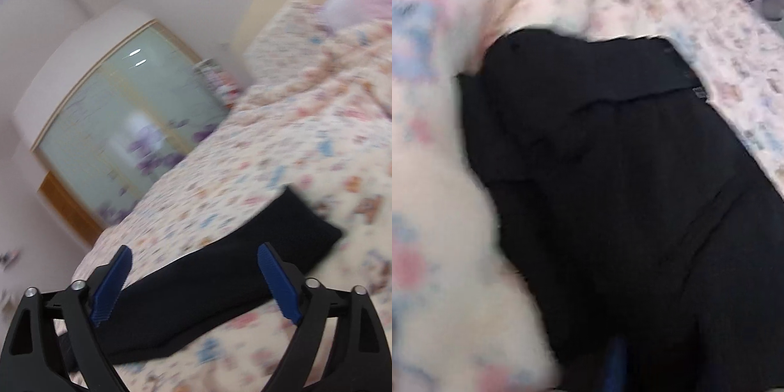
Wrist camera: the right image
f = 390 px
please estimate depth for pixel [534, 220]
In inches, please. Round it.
Approximately 5 inches.
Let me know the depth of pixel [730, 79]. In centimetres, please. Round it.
Approximately 45 centimetres.
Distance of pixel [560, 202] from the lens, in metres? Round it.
Approximately 0.13 metres.
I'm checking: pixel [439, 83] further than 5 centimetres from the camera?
Yes.
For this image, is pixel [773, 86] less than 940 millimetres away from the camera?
Yes.
